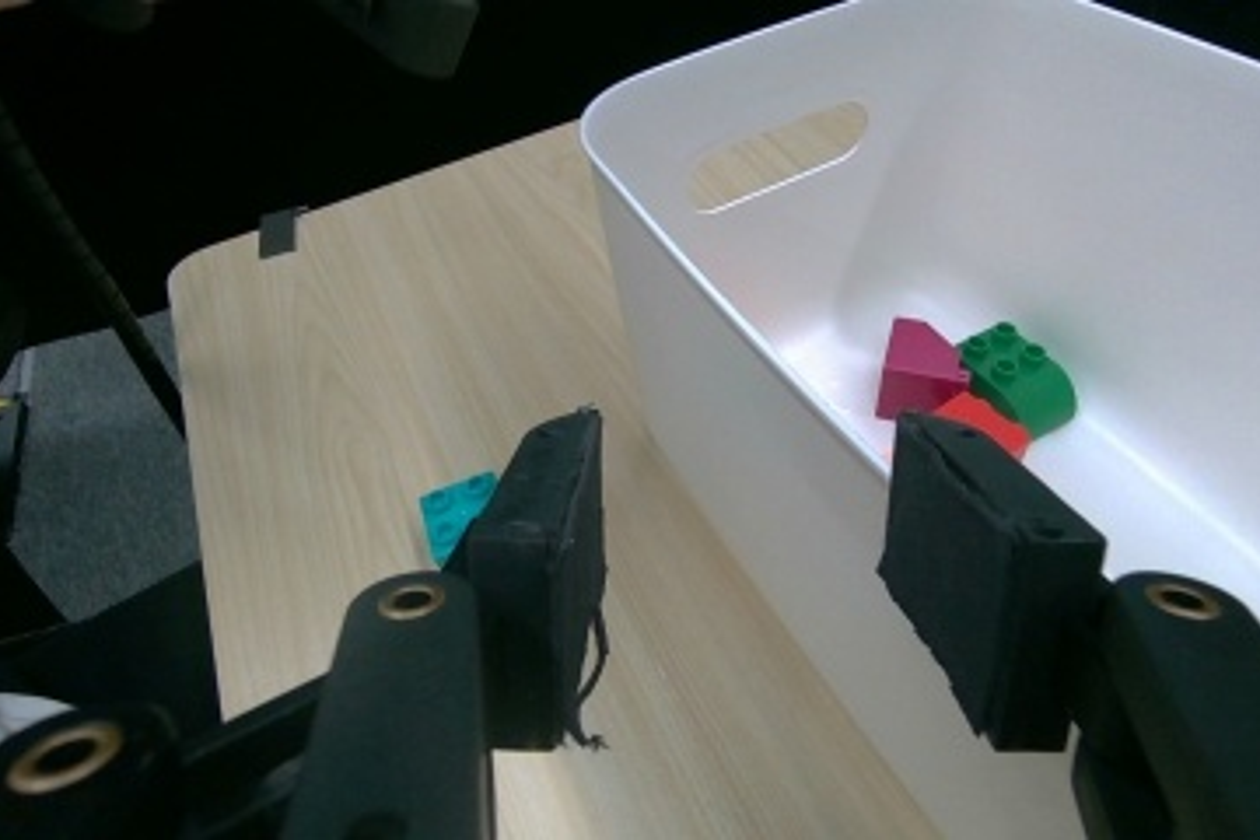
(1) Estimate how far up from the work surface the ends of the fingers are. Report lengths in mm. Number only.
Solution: 171
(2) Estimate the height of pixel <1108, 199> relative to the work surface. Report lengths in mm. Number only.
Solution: 92
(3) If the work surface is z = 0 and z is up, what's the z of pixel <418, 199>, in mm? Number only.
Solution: 0
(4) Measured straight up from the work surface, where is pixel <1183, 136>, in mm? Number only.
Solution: 123
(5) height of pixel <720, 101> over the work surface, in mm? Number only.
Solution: 131
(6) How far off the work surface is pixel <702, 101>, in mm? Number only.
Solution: 133
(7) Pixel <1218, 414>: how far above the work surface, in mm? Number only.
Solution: 41
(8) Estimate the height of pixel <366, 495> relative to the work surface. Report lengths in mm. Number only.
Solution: 0
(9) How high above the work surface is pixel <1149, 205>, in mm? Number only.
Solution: 97
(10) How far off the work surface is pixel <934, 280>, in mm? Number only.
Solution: 23
